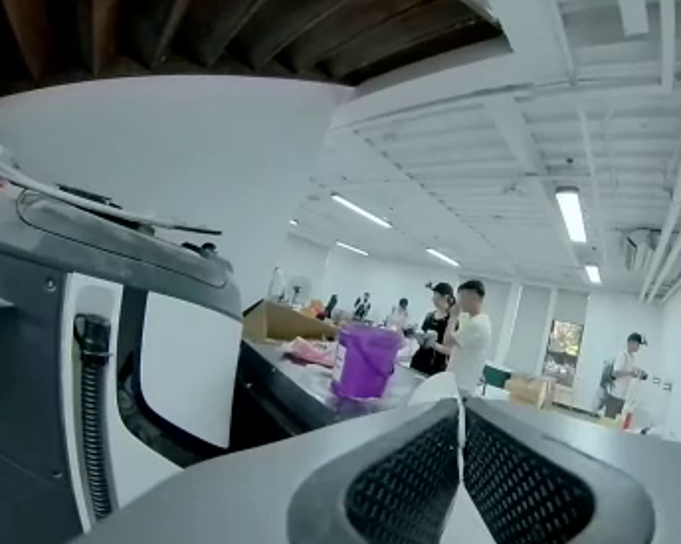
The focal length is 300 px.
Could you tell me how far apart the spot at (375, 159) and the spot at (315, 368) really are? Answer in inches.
113.0 inches.

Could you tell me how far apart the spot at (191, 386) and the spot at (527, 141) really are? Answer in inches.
94.3 inches.

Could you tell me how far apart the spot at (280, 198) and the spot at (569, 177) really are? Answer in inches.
86.4 inches.

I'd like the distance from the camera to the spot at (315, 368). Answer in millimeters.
893 millimeters.

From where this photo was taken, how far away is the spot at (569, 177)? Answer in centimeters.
179.8 centimeters.

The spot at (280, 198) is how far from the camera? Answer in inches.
81.3 inches.

